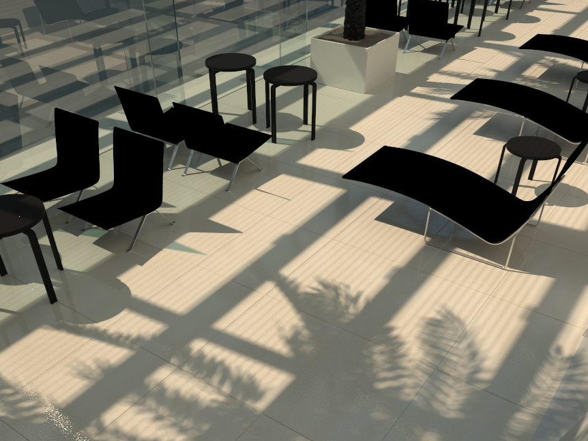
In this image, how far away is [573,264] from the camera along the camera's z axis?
571 cm

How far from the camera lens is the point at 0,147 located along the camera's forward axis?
6641 millimetres

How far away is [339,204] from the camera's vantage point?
6699 millimetres

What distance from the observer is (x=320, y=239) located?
609 centimetres

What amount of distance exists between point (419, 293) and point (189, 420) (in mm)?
2393

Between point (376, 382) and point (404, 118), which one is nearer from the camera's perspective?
point (376, 382)

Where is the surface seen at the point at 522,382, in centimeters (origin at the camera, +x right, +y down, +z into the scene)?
(172, 120, 437)

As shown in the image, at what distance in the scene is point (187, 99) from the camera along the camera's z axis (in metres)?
8.92

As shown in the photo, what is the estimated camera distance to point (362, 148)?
314 inches

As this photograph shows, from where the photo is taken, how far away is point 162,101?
8.39 metres

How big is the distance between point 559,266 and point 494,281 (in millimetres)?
697

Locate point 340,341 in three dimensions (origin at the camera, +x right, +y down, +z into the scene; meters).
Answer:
(0.38, 0.97, 4.76)

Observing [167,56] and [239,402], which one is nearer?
[239,402]

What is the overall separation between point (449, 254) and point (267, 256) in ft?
5.81

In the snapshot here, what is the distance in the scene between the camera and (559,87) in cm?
984

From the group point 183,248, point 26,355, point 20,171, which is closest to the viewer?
point 26,355

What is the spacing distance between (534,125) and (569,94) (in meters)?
0.81

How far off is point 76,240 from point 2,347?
1636mm

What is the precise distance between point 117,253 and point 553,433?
4.16 meters

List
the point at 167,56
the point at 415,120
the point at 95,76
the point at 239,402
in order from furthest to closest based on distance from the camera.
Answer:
the point at 415,120 > the point at 167,56 > the point at 95,76 > the point at 239,402

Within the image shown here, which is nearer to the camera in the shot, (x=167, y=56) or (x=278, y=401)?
(x=278, y=401)

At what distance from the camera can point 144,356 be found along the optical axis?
15.1 ft

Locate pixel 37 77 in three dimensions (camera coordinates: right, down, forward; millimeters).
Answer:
(-2806, -1539, 6848)
